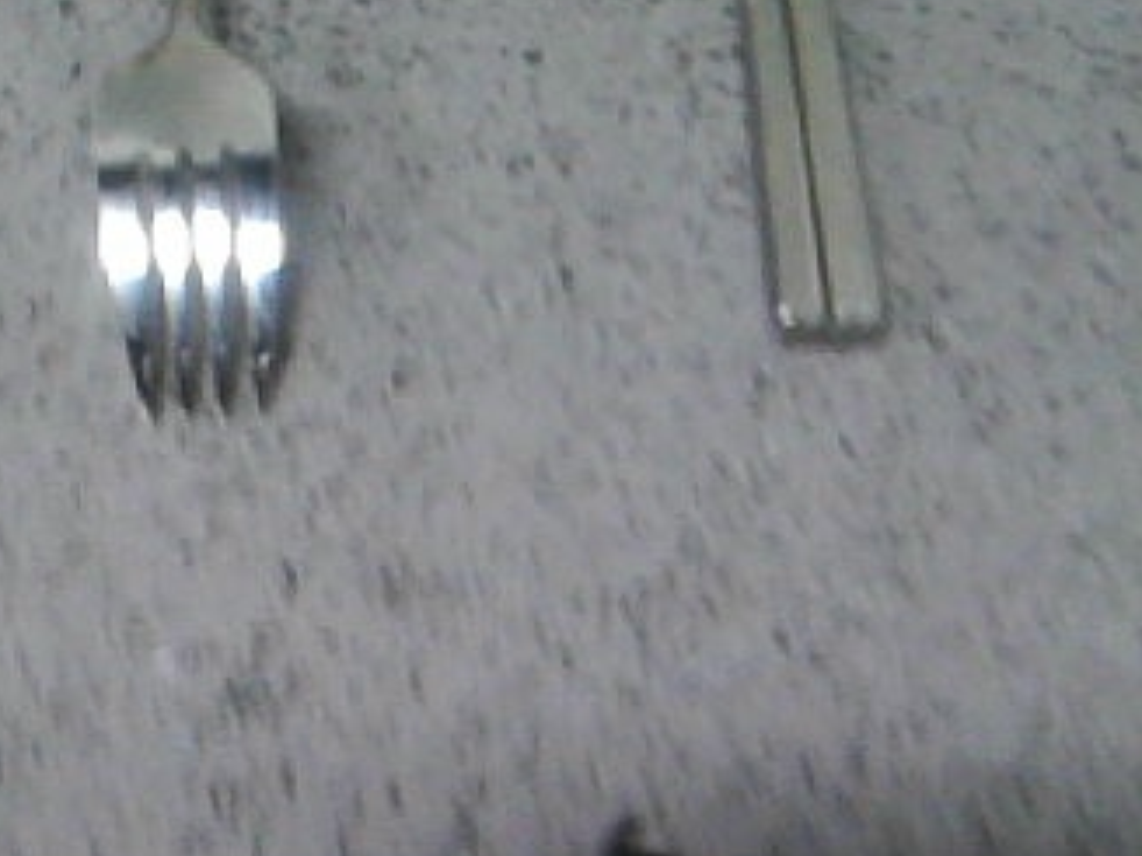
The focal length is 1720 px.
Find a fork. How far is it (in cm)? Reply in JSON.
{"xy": [186, 113], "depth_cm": 22.9}
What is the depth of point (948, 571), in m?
0.21
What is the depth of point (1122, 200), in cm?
23.6
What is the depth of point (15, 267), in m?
0.23
